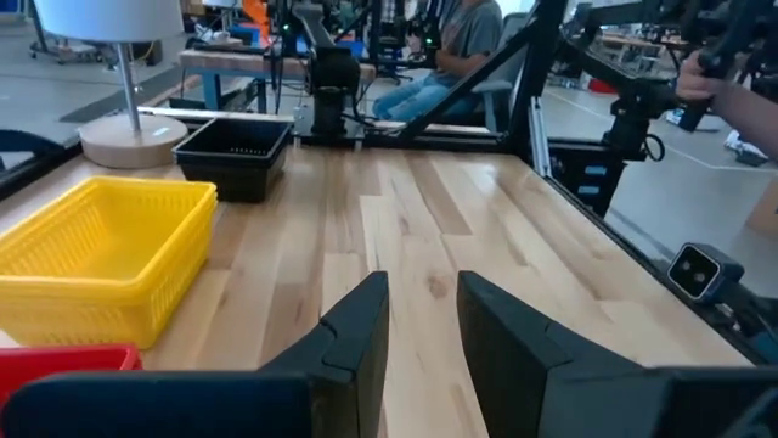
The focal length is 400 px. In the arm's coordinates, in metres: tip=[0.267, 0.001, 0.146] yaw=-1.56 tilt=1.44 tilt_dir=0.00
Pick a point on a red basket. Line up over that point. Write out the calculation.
Red basket: pixel (28, 364)
Spot straight below the gripper: below the picture
Gap right in the picture ≈ -0.177 m
Gap up in the picture ≈ 0.048 m
Picture right, in the arm's axes = (cos(yaw), sin(yaw)) = (cos(-1.56), sin(-1.56)) = (0.011, -1.000)
Picture up, in the arm's axes = (-sin(yaw), cos(yaw)) = (1.000, 0.011)
Move = gap right × picture right + gap up × picture up = -0.177 × (0.011, -1.000) + 0.048 × (1.000, 0.011) = (0.046, 0.178) m
New position = tip + move = (0.267, 0.001) + (0.046, 0.178) = (0.313, 0.179) m
Length of the move = √(0.046² + 0.178²) = 0.184 m
Lined up before moving (within 0.02 m)? 0.184 ≥ 0.02, so no
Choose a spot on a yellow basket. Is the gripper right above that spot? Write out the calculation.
Yellow basket: pixel (103, 256)
Spot straight below the gripper: below the picture
Gap right in the picture ≈ -0.265 m
Gap up in the picture ≈ 0.219 m
Picture right, in the arm's axes = (cos(yaw), sin(yaw)) = (cos(-1.56), sin(-1.56)) = (0.011, -1.000)
Picture up, in the arm's axes = (-sin(yaw), cos(yaw)) = (1.000, 0.011)
Move = gap right × picture right + gap up × picture up = -0.265 × (0.011, -1.000) + 0.219 × (1.000, 0.011) = (0.216, 0.267) m
New position = tip + move = (0.267, 0.001) + (0.216, 0.267) = (0.483, 0.268) m
Length of the move = √(0.216² + 0.267²) = 0.343 m
Lined up (within 0.02 m)? 0.343 ≥ 0.02, so no
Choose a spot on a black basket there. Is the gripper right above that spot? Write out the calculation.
Black basket there: pixel (231, 156)
Spot straight below the gripper: below the picture
Gap right in the picture ≈ -0.191 m
Gap up in the picture ≈ 0.358 m
Picture right, in the arm's axes = (cos(yaw), sin(yaw)) = (cos(-1.56), sin(-1.56)) = (0.011, -1.000)
Picture up, in the arm's axes = (-sin(yaw), cos(yaw)) = (1.000, 0.011)
Move = gap right × picture right + gap up × picture up = -0.191 × (0.011, -1.000) + 0.358 × (1.000, 0.011) = (0.356, 0.195) m
New position = tip + move = (0.267, 0.001) + (0.356, 0.195) = (0.623, 0.196) m
Length of the move = √(0.356² + 0.195²) = 0.406 m
Lined up (within 0.02 m)? 0.406 ≥ 0.02, so no
